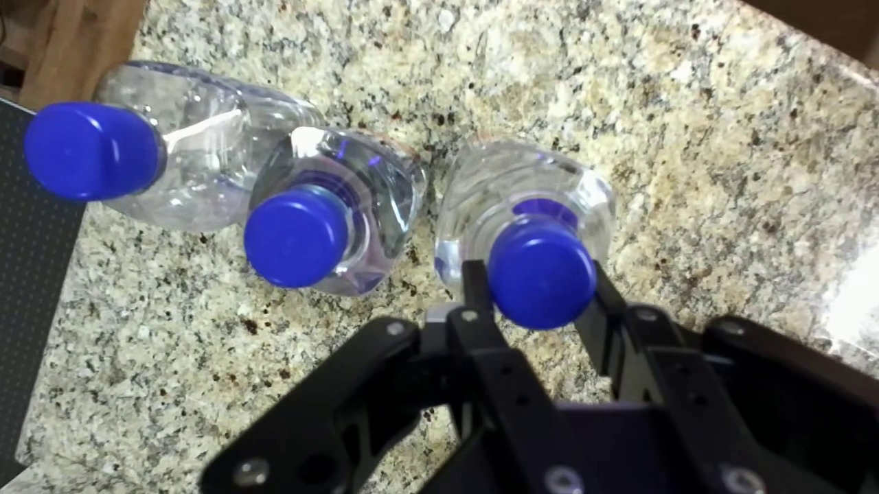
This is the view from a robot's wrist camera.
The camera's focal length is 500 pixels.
Query: How much jaw opening does the blue bottle cap at 541,268 require, in centimetres?
Result: ~2.9 cm.
